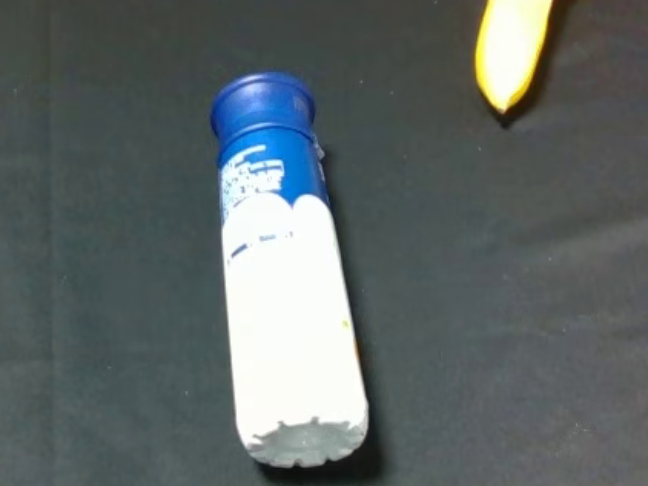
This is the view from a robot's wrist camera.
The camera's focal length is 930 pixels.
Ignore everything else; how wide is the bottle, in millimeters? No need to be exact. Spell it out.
forty-eight millimetres

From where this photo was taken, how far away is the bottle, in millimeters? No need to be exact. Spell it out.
three hundred forty-eight millimetres

